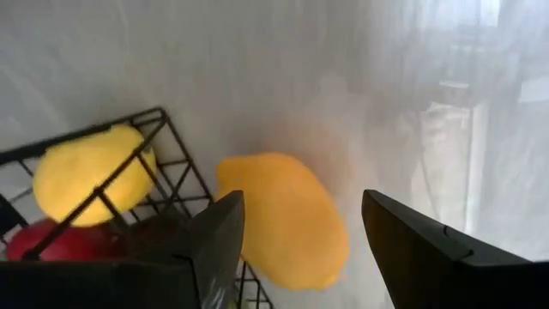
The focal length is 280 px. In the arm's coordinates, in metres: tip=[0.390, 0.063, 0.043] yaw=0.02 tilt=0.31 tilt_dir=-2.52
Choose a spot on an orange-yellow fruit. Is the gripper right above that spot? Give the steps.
Orange-yellow fruit: at (296, 237)
Where the gripper would land: (316, 166)
Error right in the image: about -0.003 m
Error up in the image: about -0.019 m
Image right, in the arm's axes = (cos(yaw), sin(yaw)) = (cos(0.02), sin(0.02)) = (1.000, 0.020)
Image up, in the arm's axes = (-sin(yaw), cos(yaw)) = (-0.020, 1.000)
Move = error right * image right + error up * image up = -0.003 * (1.000, 0.020) + (-0.019) * (-0.020, 1.000) = (-0.003, -0.019) m
Target = tip + move = (0.390, 0.063) + (-0.003, -0.019) = (0.387, 0.044) m
Distance to move = sqrt((-0.003)^2 + (-0.019)^2) = 0.019 m
Lined up (within 0.02 m)? 0.019 < 0.02, so yes
